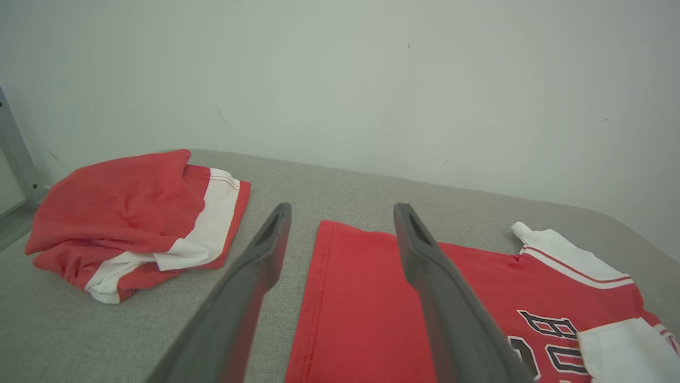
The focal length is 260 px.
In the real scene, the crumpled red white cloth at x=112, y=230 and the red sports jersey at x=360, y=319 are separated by 219 millimetres, point to point.
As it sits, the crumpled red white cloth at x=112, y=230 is 75 millimetres tall.
